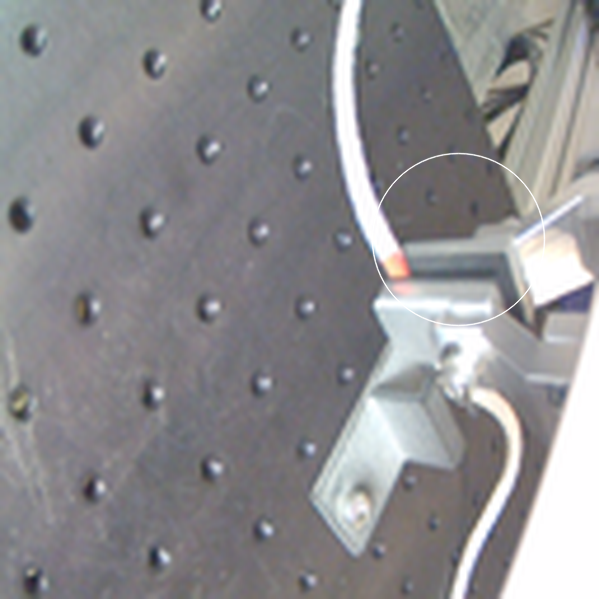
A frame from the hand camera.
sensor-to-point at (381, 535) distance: 7.2 inches
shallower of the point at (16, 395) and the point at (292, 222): The point at (16, 395)
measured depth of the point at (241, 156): 5.9 inches
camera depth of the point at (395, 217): 7.5 inches
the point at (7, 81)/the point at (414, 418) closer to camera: The point at (7, 81)
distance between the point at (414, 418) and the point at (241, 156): 3.4 inches
